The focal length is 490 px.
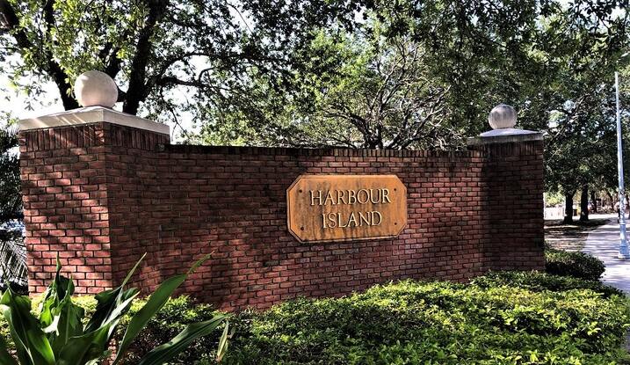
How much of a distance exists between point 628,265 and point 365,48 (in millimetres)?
8573

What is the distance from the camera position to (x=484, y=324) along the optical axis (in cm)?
378

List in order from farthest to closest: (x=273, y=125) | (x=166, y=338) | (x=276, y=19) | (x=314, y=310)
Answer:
(x=273, y=125), (x=276, y=19), (x=314, y=310), (x=166, y=338)

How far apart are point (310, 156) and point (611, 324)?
3506mm

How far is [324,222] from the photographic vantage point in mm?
6004

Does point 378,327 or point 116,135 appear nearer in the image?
point 378,327

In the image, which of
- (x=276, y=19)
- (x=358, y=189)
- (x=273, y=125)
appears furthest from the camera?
(x=273, y=125)

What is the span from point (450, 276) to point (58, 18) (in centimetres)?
649

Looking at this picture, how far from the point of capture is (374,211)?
20.6 ft

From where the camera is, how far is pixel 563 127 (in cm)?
1933

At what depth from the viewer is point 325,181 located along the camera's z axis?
6.02m

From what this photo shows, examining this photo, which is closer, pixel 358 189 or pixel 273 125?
pixel 358 189

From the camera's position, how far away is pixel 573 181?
24.1 metres

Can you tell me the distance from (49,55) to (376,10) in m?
4.64

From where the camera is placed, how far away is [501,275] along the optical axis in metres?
5.73

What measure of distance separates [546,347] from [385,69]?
11947mm

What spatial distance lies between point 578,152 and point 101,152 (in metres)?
21.6

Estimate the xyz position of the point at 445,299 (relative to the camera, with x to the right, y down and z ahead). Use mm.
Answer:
(1175, 1049, 4359)

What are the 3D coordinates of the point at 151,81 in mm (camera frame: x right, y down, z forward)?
(-2894, -1789, 8602)

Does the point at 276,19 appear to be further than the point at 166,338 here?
Yes

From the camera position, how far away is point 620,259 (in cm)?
1273

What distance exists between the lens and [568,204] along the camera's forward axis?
104 feet

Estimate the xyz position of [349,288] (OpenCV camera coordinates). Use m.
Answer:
(0.43, 1.34, 6.15)
